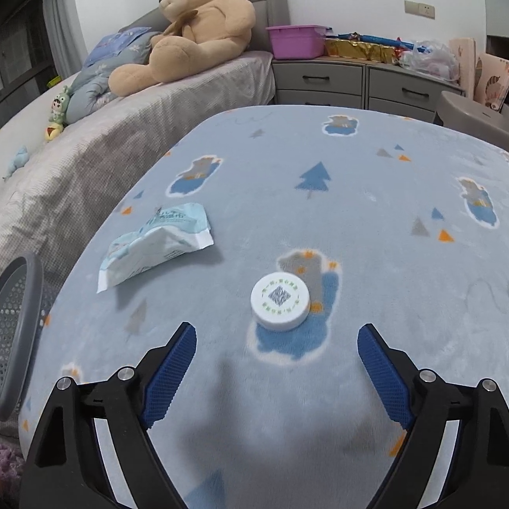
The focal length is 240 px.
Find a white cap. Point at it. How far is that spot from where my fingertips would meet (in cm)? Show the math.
Where the fingertips would meet: pixel (279, 328), depth ≈ 12.9 cm
White cap: pixel (280, 297), depth ≈ 15.4 cm
Forward = object depth − fingertip depth = 15.4 − 12.9 = 2.5 cm
Right of the fingertips ≈ 0.1 cm
Down from the fingertips ≈ -1.4 cm
Straight-line distance = √(forward² + right² + down²) = √(2.5² + 0.1² + (-1.4)²) = 2.9 cm
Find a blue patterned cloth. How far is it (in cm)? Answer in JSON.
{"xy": [413, 228], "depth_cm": 18.8}
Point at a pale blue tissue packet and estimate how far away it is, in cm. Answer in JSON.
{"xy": [178, 230], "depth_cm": 17.3}
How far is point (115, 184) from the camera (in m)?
0.482
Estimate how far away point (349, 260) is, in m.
0.177
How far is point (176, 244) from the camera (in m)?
0.176
